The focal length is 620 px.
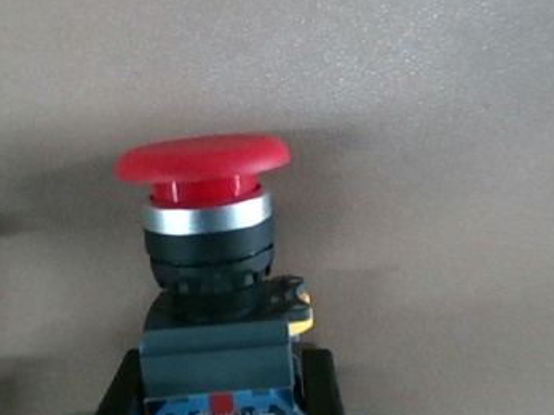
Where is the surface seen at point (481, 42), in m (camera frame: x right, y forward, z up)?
(0.053, 0.158, 0.043)

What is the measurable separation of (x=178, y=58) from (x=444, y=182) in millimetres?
77

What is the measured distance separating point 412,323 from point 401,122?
5.4 centimetres

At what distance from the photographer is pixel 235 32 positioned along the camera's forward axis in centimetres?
15.5

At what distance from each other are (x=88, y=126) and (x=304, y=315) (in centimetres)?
7.2

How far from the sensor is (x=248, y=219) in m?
0.141

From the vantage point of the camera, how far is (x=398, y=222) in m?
0.164

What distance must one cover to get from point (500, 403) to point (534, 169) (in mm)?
64

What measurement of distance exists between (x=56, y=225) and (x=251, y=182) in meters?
0.055

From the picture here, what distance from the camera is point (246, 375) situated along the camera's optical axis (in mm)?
142

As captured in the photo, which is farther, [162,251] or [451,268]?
[451,268]

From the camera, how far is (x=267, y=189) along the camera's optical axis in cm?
16.2

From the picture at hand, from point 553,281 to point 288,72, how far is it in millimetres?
91

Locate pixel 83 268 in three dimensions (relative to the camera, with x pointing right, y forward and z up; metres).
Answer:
(-0.051, 0.163, -0.016)

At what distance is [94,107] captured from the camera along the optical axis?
156 millimetres

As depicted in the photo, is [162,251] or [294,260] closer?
[162,251]

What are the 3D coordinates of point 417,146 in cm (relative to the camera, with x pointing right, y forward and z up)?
(3.7, 16.1, 1.6)

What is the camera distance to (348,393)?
0.172 meters

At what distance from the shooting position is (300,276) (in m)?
0.164

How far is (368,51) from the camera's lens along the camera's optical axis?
0.515 feet
